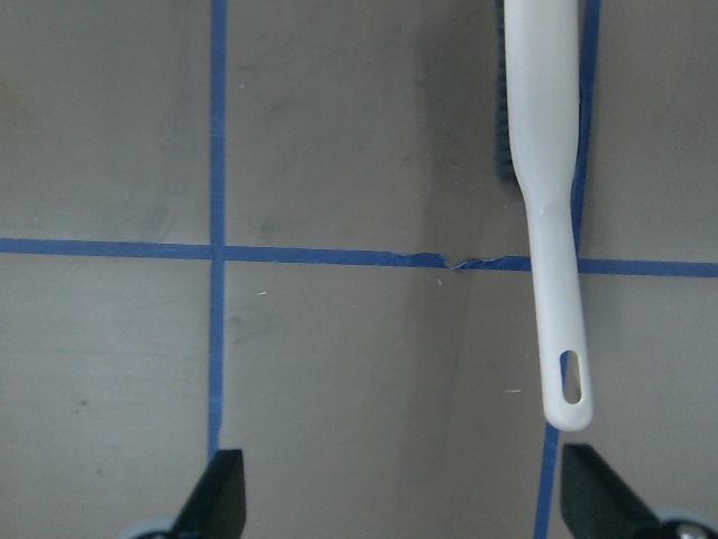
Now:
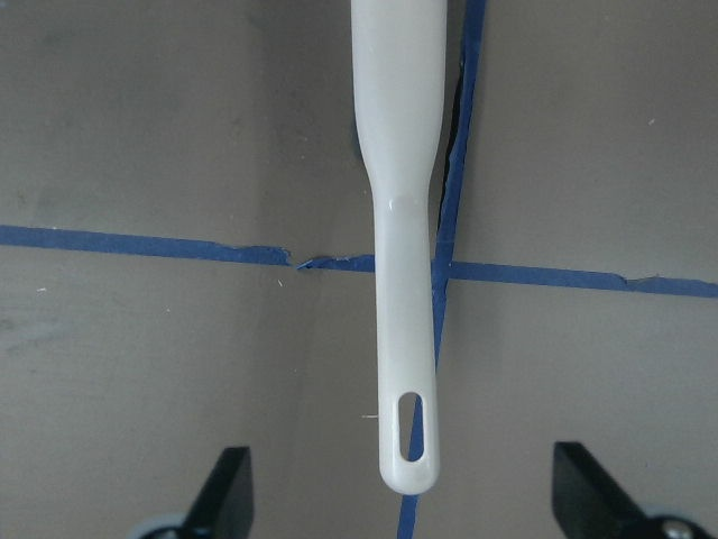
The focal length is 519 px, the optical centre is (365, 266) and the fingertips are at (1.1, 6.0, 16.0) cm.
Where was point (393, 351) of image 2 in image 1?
[552, 319]
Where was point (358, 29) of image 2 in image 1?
[513, 85]
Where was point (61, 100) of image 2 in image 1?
[280, 152]
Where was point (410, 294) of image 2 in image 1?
[562, 277]
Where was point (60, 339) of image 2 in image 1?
[274, 331]
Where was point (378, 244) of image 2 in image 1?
[533, 240]
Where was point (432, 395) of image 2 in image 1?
[585, 354]
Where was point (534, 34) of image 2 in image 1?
[638, 74]
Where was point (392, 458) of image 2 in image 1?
[555, 402]
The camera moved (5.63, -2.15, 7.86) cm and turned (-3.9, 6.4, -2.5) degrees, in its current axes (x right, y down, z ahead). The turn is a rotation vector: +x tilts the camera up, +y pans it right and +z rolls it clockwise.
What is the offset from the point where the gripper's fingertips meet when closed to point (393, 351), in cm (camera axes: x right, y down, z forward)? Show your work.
In image 1: (552, 319)
Lens distortion: small
Corrected for the turn = (552, 319) rotated by (3.9, -6.4, 2.5) degrees = (486, 289)
Parallax in x = 486 - 393 = 93 px
Pixels from centre = 486 - 365 = 121 px
Depth = (focal length * move right - pixels from centre * move ahead) / parallax = (519 * 5.63 - 121 * 7.86) / 93 = (2921.97 - 951.06) / 93 = 1970.91 / 93 = 21.2 cm
Right of the camera = (x - centre x) * depth / focal length = (393 - 365) * 21.2 / 519 = 1.1 cm
Down from the camera = (y - centre y) * depth / focal length = (351 - 266) * 21.2 / 519 = 3.5 cm
Offset = (right, down, depth) - fingertips = (1.1, 3.5, 21.2) - (1.1, 6.0, 16.0) = (0.0, -2.5, 5.2) cm
Would the fingertips close on that exact spot? no
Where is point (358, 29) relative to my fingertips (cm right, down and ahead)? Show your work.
In image 1: (513, 85)
Lens distortion: small
Corrected for the turn = (513, 85) rotated by (3.9, -6.4, 2.5) degrees = (463, 55)
Parallax in x = 463 - 358 = 105 px
Pixels from centre = 463 - 365 = 98 px
Depth = (focal length * move right - pixels from centre * move ahead) / parallax = (519 * 5.63 - 98 * 7.86) / 105 = (2921.97 - 770.28) / 105 = 2151.69 / 105 = 20.5 cm
Right of the camera = (x - centre x) * depth / focal length = (358 - 365) * 20.5 / 519 = -0.3 cm
Down from the camera = (y - centre y) * depth / focal length = (29 - 266) * 20.5 / 519 = -9.4 cm
Offset = (right, down, depth) - fingertips = (-0.3, -9.4, 20.5) - (1.1, 6.0, 16.0) = (-1.4, -15.4, 4.5) cm
Would the fingertips close on that exact spot? no
